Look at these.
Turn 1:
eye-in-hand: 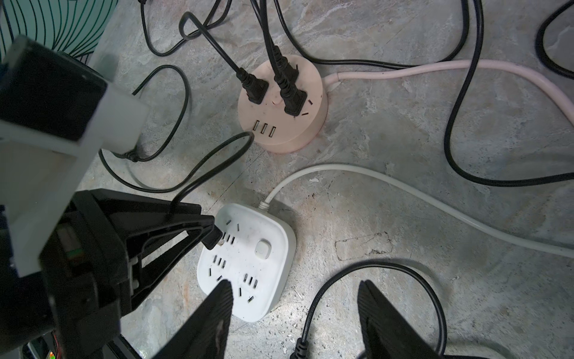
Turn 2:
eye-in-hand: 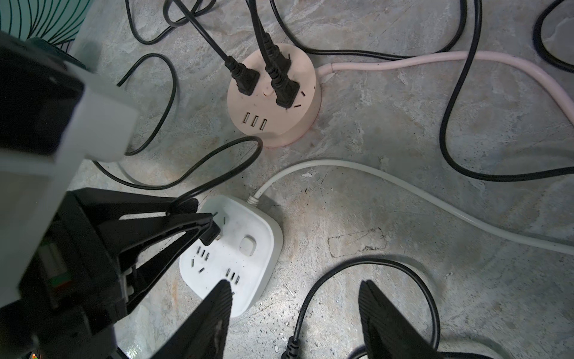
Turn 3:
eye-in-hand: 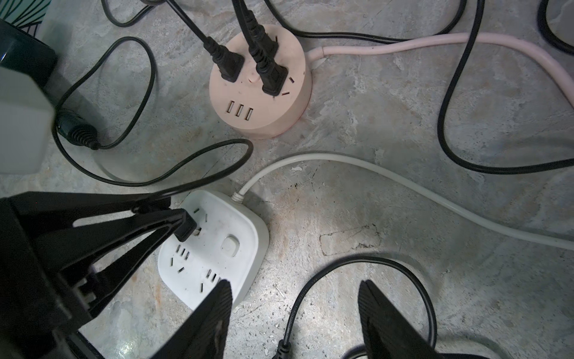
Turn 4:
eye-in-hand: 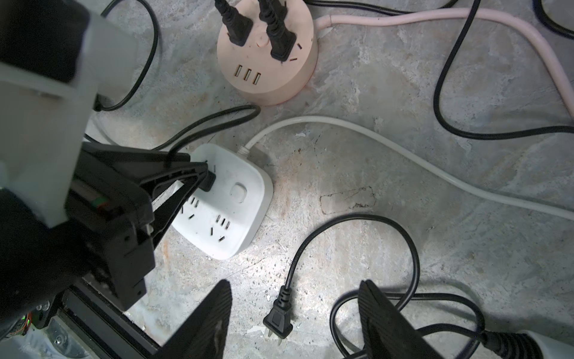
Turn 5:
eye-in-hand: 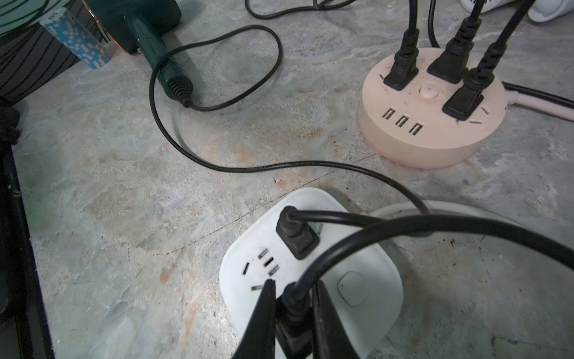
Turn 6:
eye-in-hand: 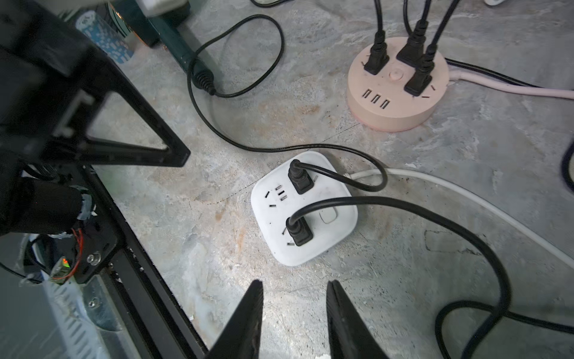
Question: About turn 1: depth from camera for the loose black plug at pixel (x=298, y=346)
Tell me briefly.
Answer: 19.1 cm, roughly.

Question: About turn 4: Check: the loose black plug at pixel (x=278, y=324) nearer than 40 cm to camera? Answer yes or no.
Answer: Yes.

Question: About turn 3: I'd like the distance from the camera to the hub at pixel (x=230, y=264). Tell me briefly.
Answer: Looks like 18.6 cm.

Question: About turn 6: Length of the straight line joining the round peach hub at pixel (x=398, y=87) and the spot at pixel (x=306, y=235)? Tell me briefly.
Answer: Close to 18.5 cm.

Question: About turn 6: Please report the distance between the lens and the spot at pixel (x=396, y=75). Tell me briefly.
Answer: I'd estimate 23.3 cm.

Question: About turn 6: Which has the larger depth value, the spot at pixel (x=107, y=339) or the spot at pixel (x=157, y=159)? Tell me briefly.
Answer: The spot at pixel (x=107, y=339) lies farther out.

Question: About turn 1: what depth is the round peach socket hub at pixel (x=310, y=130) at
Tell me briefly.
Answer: 22.6 cm.

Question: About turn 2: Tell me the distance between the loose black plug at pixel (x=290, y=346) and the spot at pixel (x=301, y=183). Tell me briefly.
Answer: I'd say 14.6 cm.

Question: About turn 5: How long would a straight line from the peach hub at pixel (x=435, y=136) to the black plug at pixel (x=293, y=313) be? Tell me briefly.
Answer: Best guess: 15.4 cm.

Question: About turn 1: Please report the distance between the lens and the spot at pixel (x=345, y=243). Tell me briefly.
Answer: Close to 21.3 cm.

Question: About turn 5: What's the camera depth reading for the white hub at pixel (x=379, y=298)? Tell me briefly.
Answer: 11.6 cm from the camera.

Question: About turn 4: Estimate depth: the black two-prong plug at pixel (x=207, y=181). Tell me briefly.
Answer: Somewhere near 20.8 cm.

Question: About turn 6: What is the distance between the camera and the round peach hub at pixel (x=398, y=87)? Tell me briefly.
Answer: Maybe 23.0 cm.

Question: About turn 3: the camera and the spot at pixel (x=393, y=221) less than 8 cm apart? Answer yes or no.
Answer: No.

